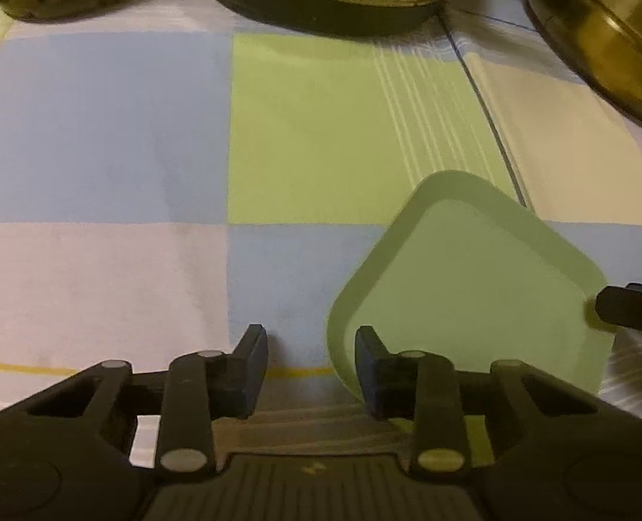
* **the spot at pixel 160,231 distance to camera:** 7.6 inches
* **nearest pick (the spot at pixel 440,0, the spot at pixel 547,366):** the spot at pixel 547,366
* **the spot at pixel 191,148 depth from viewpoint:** 8.5 inches
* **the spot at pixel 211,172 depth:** 8.3 inches
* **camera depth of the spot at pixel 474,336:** 7.9 inches
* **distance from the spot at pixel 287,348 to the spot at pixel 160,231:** 3.1 inches
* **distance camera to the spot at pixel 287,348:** 7.2 inches
